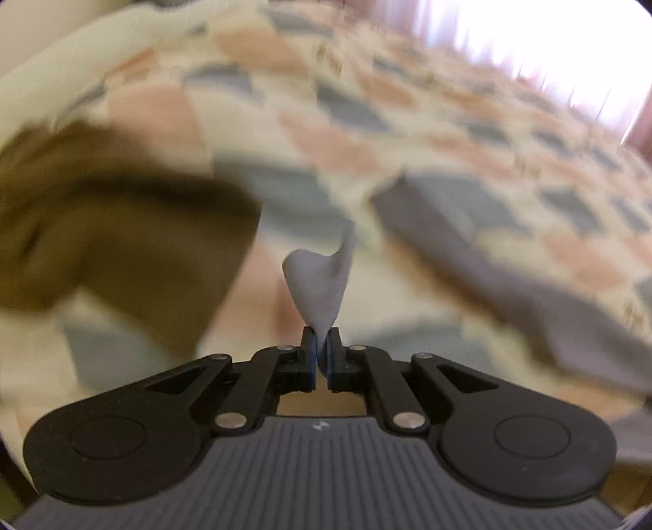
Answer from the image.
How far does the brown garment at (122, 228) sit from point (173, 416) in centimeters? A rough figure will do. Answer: 22 cm
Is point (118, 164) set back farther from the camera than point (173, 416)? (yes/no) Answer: yes
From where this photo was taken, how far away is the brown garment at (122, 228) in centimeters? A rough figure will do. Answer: 22 cm
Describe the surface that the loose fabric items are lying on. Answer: They are on a bed with a patchwork-patterned cover in cream, peach and gray-blue.
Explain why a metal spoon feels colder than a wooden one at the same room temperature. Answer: Metal conducts heat away from your skin faster than wood does, so it feels colder.
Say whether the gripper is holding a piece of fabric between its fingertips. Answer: Yes, it is.
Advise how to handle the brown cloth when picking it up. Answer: Pinch a raised fold of the brown cloth and lift it slowly so that it doesn't drag the bed cover along.
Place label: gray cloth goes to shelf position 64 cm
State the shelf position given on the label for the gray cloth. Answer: 64 cm
